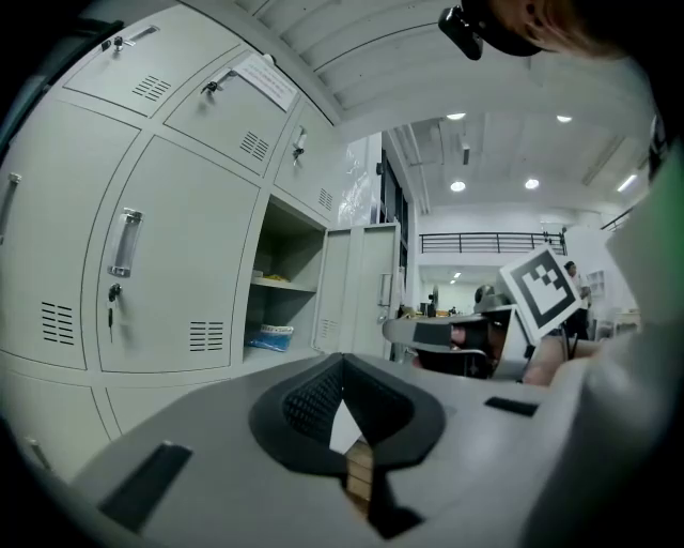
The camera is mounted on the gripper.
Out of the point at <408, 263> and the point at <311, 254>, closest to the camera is the point at <311, 254>.
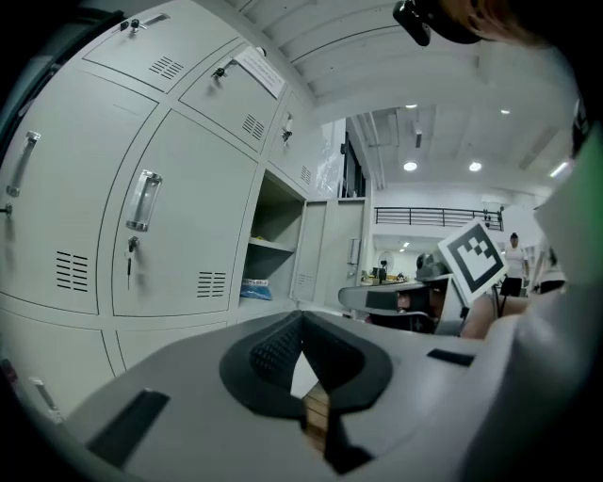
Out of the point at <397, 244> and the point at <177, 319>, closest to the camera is the point at <177, 319>.
